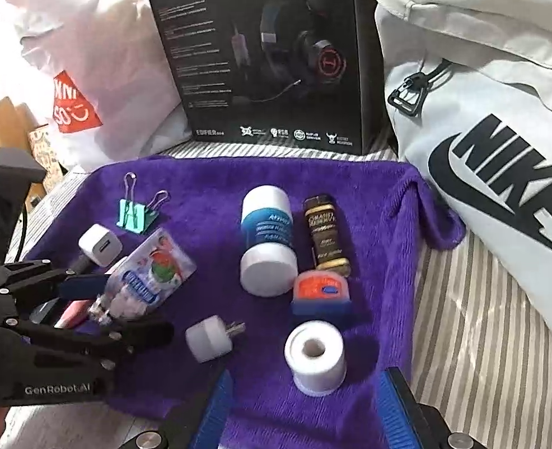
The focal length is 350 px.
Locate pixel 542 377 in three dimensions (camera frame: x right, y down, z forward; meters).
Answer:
(0.162, 0.086, 0.148)

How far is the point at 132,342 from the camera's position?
0.591 ft

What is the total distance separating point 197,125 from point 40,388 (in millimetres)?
342

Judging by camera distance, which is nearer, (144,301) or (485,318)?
(485,318)

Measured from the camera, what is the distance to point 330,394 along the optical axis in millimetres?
169

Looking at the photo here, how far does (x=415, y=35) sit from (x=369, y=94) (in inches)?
3.36

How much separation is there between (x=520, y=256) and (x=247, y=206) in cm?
18.8

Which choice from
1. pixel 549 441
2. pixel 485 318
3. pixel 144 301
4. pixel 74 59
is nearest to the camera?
pixel 549 441

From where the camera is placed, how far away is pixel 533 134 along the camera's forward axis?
0.499 feet

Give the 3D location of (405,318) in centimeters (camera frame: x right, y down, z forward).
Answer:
(6.6, 4.7, 16.2)

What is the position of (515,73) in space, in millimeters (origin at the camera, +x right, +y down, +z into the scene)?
(151, -108, 171)

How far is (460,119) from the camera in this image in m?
0.20

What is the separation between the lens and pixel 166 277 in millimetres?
231

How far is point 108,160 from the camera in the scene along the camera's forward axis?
1.335 ft

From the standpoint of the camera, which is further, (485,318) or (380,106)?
(380,106)

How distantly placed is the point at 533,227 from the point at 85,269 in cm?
34.4

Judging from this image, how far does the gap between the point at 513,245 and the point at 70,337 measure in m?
0.26

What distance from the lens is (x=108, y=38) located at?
300 mm

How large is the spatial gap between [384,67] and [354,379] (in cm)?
26.5

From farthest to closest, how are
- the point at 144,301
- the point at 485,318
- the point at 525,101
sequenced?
the point at 144,301 > the point at 485,318 > the point at 525,101

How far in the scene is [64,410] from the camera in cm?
19.3

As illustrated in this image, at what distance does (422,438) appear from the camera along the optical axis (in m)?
0.07

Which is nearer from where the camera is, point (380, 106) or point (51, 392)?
point (51, 392)
